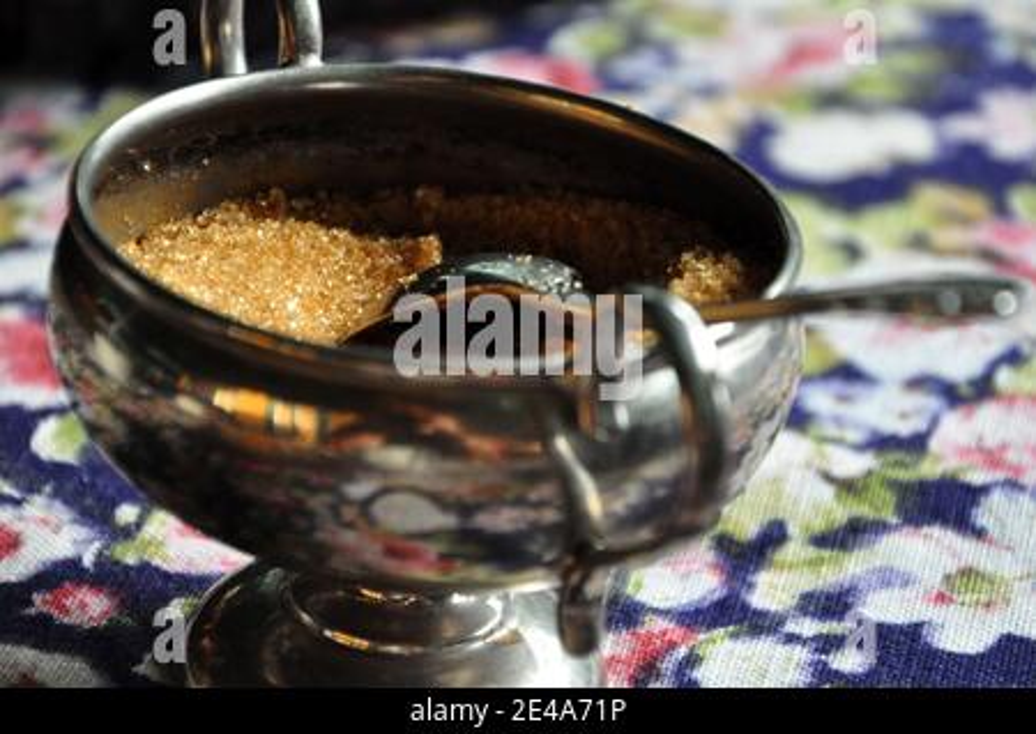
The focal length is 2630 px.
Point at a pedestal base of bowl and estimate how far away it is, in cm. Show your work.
Position in the image: (376, 638)
Endpoints: (192, 629), (597, 661)
Size in the image = √((597 − 192)² + (661 − 629)²) = 406 px
True size ≈ 6.7 cm
Distance = focal length × true size ÷ size in the image = 2630 × 6.7 ÷ 406 = 43.4 cm
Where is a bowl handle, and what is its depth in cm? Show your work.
Position in the image: (698, 479)
Endpoints: (569, 650), (703, 323)
Size in the image = √((703 − 569)² + (650 − 323)²) = 353 px
True size ≈ 4.9 cm
Distance = focal length × true size ÷ size in the image = 2630 × 4.9 ÷ 353 = 36.5 cm
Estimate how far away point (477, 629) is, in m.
0.434
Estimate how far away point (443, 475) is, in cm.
37.2
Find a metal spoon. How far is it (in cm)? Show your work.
Position in the image: (747, 309)
Endpoints: (351, 337), (1027, 300)
Size in the image = √((1027 − 351)² + (337 − 300)²) = 677 px
True size ≈ 9.4 cm
Distance = focal length × true size ÷ size in the image = 2630 × 9.4 ÷ 677 = 36.5 cm
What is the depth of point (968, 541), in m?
0.485
